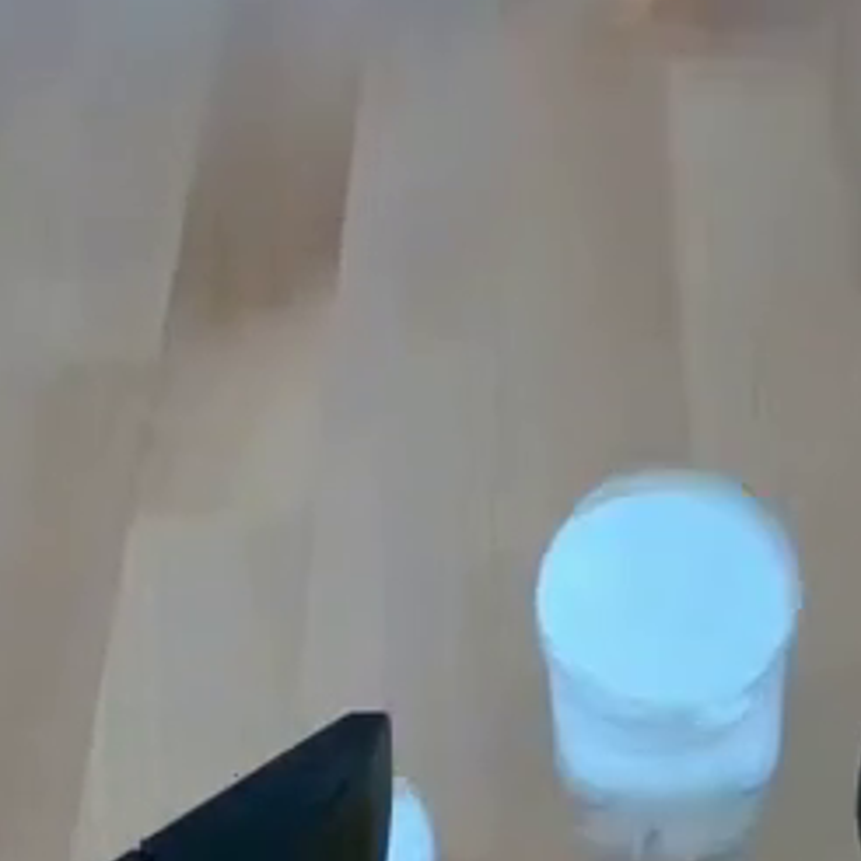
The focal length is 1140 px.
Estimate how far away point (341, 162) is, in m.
0.332
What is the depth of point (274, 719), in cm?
25.8
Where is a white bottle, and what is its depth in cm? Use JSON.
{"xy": [670, 565], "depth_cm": 17.0}
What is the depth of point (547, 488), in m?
0.277
